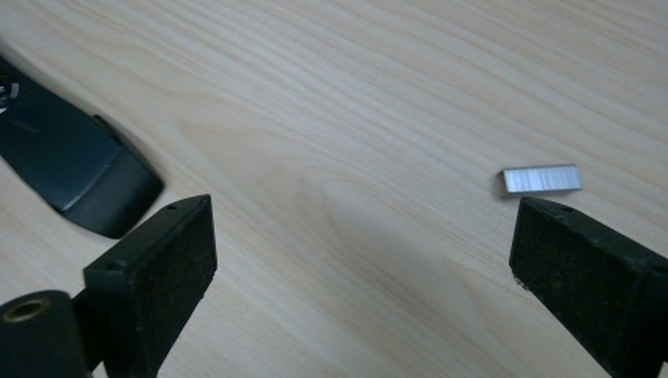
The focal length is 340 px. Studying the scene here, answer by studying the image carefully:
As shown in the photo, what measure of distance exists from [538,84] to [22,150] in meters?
0.278

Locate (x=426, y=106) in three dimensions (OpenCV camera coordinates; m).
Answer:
(0.050, -0.044, 0.185)

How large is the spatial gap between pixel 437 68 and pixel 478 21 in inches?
1.55

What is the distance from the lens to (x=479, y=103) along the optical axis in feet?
0.599

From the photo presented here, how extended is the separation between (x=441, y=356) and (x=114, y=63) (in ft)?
0.804

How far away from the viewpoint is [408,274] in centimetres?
16.3

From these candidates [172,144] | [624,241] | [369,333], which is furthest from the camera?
[172,144]

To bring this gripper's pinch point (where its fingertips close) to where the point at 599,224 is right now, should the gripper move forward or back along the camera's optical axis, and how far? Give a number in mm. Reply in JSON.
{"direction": "back", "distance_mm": 36}

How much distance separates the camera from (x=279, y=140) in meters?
0.186

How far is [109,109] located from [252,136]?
0.297ft

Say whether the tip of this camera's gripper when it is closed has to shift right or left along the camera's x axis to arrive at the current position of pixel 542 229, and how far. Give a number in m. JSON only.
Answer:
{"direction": "right", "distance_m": 0.043}

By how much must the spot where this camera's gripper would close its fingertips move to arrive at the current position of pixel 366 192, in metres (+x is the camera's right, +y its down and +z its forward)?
(0.008, -0.004, 0.063)

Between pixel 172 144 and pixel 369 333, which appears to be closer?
pixel 369 333

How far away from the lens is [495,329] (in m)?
0.154

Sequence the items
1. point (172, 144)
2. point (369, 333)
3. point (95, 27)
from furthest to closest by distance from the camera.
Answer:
point (95, 27) → point (172, 144) → point (369, 333)

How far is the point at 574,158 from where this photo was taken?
17.1 centimetres

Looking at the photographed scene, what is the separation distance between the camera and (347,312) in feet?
0.530

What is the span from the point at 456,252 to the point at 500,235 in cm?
2.3

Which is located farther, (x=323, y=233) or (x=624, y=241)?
(x=323, y=233)

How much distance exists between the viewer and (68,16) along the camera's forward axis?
0.726ft

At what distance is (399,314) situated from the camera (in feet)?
0.522

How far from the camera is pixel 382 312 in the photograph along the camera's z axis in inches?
6.31

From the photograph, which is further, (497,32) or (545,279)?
(497,32)

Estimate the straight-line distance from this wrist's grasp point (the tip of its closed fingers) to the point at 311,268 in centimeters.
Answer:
6.7

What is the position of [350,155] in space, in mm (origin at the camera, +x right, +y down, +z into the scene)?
(9, -18, 181)

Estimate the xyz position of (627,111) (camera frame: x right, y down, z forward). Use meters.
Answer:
(0.152, -0.040, 0.175)
